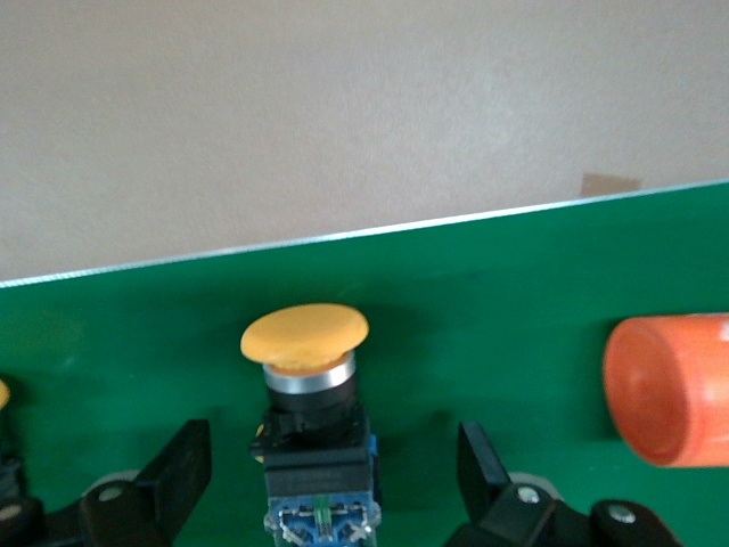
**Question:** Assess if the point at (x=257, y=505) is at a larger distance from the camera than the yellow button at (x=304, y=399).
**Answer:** yes

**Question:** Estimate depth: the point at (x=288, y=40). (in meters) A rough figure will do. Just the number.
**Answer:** 0.21

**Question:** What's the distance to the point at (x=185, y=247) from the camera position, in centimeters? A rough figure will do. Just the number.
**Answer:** 23

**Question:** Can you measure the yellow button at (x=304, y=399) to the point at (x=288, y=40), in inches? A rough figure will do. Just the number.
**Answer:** 7

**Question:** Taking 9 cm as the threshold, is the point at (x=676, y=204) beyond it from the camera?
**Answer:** yes

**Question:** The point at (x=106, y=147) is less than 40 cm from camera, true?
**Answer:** yes

